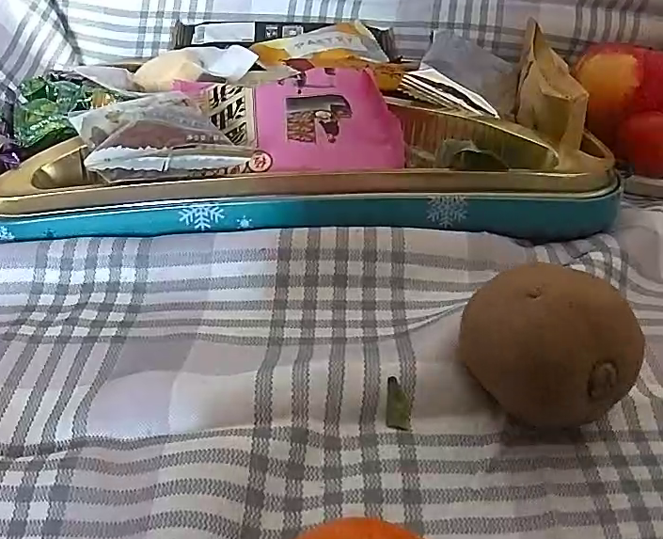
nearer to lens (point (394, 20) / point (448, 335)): Point (448, 335)
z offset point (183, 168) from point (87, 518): 0.105 m
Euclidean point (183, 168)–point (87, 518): 0.148 m
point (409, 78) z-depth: 0.330 m
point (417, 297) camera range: 0.256 m
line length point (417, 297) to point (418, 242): 0.030 m
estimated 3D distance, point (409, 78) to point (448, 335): 0.151 m
